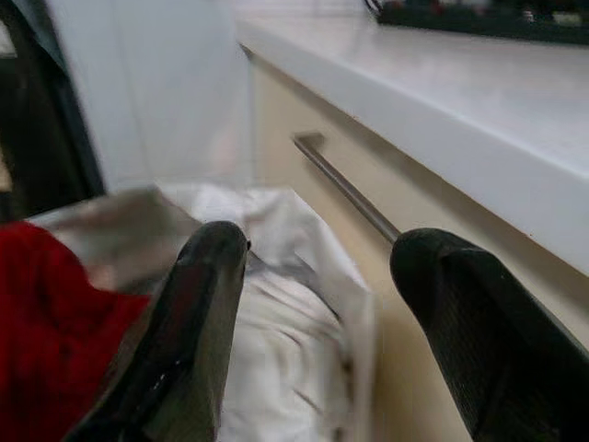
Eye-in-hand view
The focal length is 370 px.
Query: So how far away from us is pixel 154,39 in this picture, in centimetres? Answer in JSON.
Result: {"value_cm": 49.2}
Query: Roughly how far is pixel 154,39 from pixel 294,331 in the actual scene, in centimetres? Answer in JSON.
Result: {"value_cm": 42.9}
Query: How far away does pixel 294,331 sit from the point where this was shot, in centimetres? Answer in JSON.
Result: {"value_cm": 29.8}
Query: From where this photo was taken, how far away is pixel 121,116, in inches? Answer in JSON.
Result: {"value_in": 20.9}
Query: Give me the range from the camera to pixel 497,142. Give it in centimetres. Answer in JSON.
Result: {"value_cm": 15.7}
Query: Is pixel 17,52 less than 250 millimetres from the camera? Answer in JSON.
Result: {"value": false}
